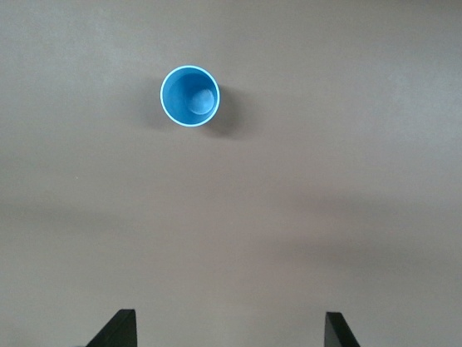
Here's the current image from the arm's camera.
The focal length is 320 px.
(1) how far till the fingertips are even with the light-blue cup
Solution: 37.9 centimetres
(2) Robot, how far up or down in your own frame do you need to shift to line up with the light-blue cup?
Solution: Up: 19.4 centimetres
(3) Sideways distance, fingertips to the light-blue cup?
Solution: Left: 9.2 centimetres
